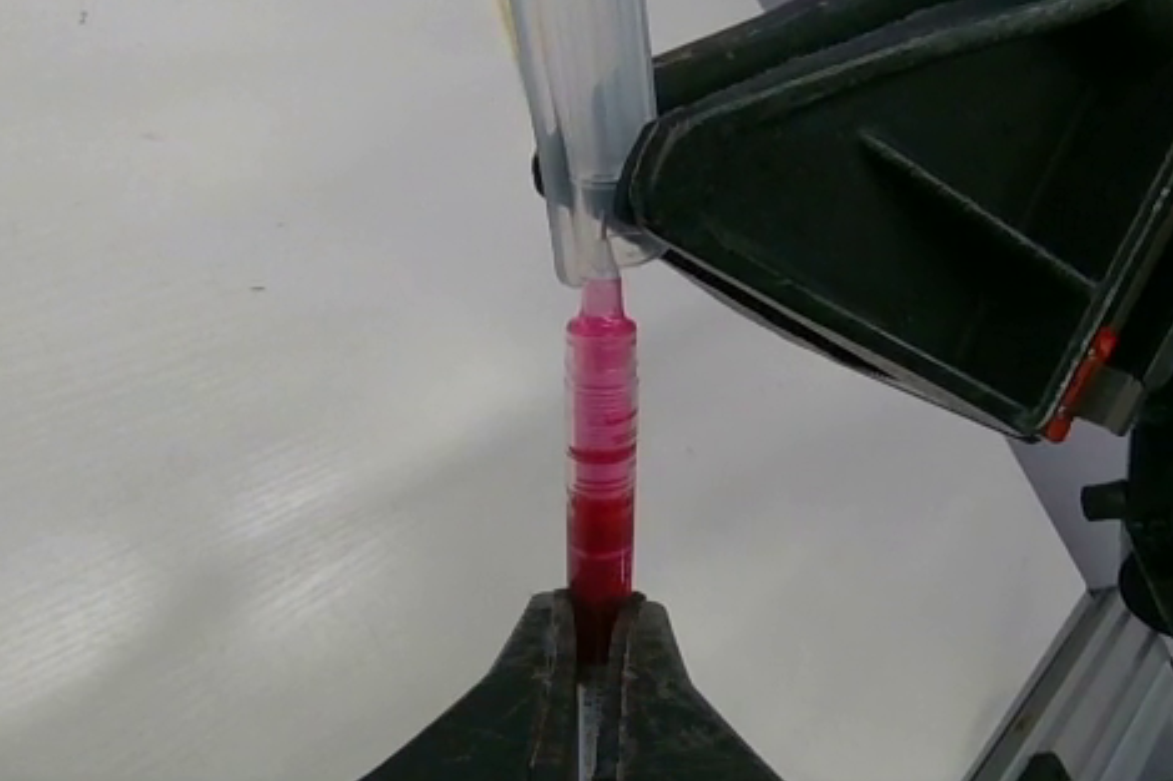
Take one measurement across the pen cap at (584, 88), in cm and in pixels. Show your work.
True size ≈ 1.5 cm
Edges: (527, 94), (653, 81)
Size in pixels = √((653 - 527)² + (94 - 81)²) = 127 px
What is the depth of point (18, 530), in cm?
29.9
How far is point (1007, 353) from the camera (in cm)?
15.5
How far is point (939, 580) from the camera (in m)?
0.592
